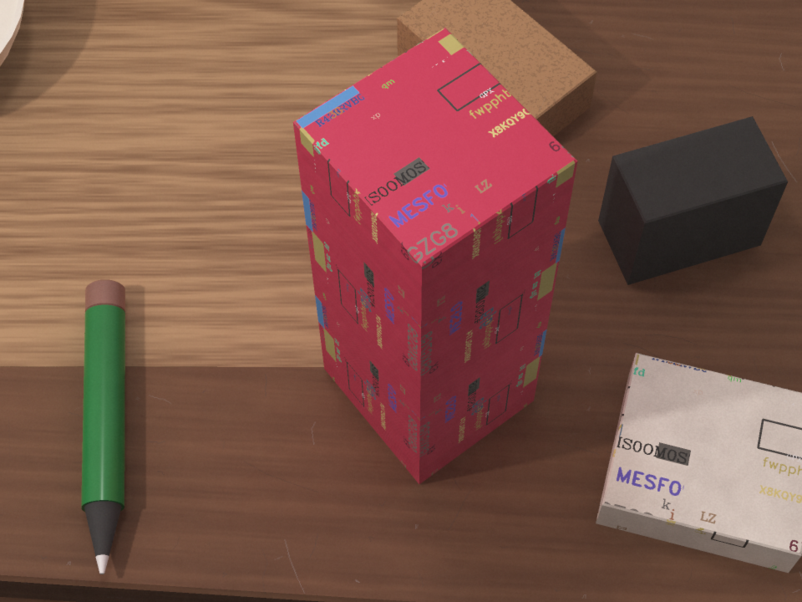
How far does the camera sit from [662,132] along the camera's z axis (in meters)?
0.726

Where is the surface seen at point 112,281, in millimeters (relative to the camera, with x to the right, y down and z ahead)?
(-135, -9, 668)

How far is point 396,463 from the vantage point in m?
0.643

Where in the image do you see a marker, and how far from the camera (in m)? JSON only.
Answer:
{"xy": [104, 414], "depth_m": 0.635}

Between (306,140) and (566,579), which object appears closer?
(306,140)

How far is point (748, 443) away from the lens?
0.619 metres

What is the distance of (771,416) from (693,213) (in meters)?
0.096

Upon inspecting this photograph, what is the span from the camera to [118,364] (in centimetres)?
65.0

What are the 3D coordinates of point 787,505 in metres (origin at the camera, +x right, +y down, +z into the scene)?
(0.163, 0.086, 0.606)

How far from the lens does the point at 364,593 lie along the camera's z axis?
615mm

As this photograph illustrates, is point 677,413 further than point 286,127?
No

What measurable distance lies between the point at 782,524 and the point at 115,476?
286 millimetres

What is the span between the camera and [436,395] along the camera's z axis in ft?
1.852

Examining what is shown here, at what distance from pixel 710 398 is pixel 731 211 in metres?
0.087

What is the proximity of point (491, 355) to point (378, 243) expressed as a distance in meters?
0.103

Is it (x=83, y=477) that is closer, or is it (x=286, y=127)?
(x=83, y=477)

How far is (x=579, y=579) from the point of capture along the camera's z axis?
0.618 metres

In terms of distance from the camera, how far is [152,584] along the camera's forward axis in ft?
2.027
